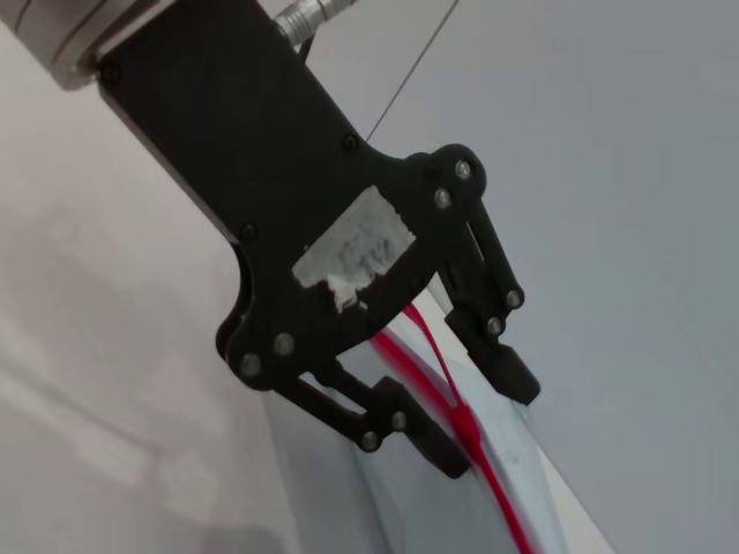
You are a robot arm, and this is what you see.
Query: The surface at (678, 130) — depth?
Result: 39.6 cm
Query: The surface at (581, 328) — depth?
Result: 43.7 cm
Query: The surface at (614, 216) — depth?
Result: 42.1 cm
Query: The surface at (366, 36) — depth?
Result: 59.6 cm
